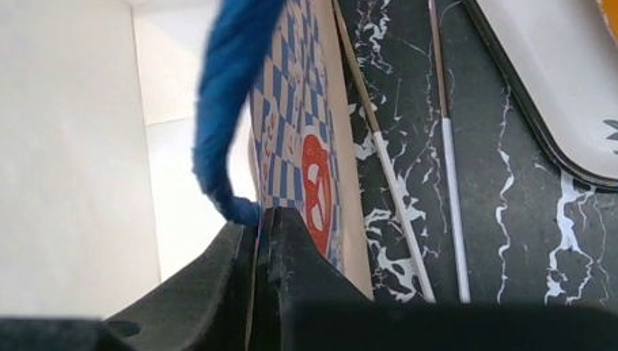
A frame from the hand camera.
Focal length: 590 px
Identify the one closer to the camera: the surface at (565, 212) or the surface at (15, 78).
The surface at (15, 78) is the nearer one.
What is the direct line distance between the surface at (11, 52) and the surface at (30, 57)?
About 0.7 cm apart.
What distance is the surface at (223, 274) from the camera at?
Roughly 9.8 cm from the viewpoint.
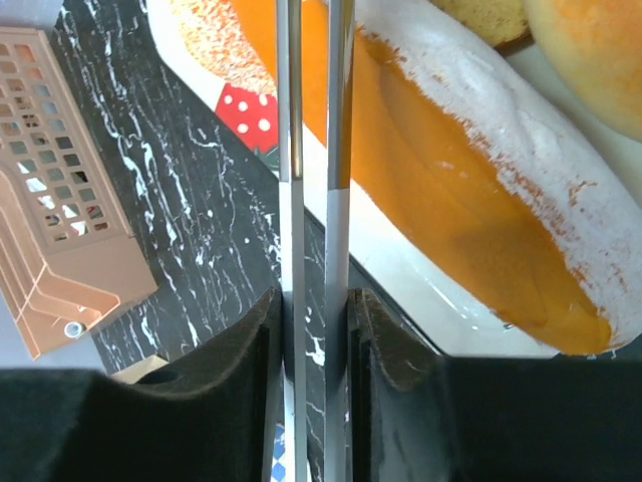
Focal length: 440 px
Identify the one closer to the camera: the surface at (40, 187) or the surface at (503, 227).
The surface at (503, 227) is the nearer one.
What is the direct line distance between the surface at (113, 23) and the surface at (73, 38)?
About 9.9 cm apart.
What distance is the surface at (41, 243) from the camera at?
Roughly 43.5 cm from the viewpoint.
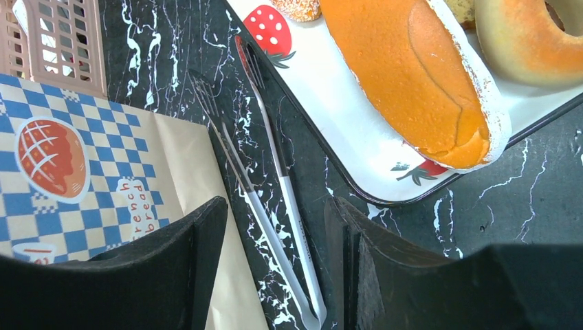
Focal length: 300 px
Identify the one closer to the camera: the surface at (420, 119) or the surface at (158, 14).
The surface at (420, 119) is the nearer one.
What is the direct line distance between the surface at (326, 299) and the surface at (420, 119)?
About 18.8 cm apart.
What distance is the surface at (183, 18) from the camera at?
Roughly 36.7 cm from the viewpoint.
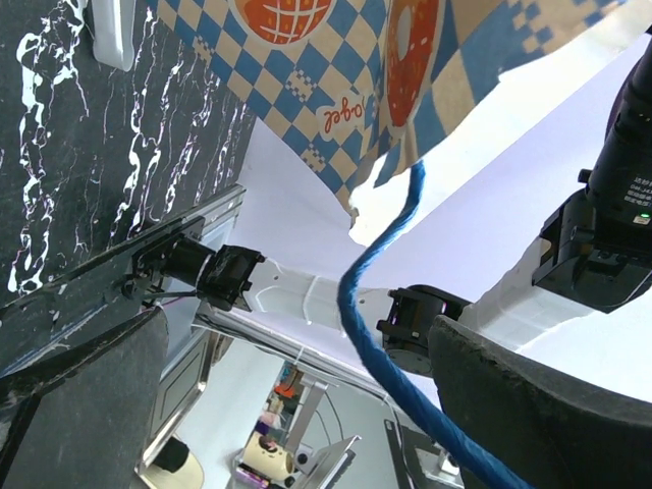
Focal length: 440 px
Identify the one closer to the camera: the surface at (108, 94) or the surface at (213, 212).
The surface at (108, 94) is the nearer one.
What is the direct line distance between the surface at (456, 249) and the surface at (114, 256)?
About 61.7 cm apart.
What distance is the surface at (6, 30) from the camera at?
Roughly 25.0 cm from the viewpoint.
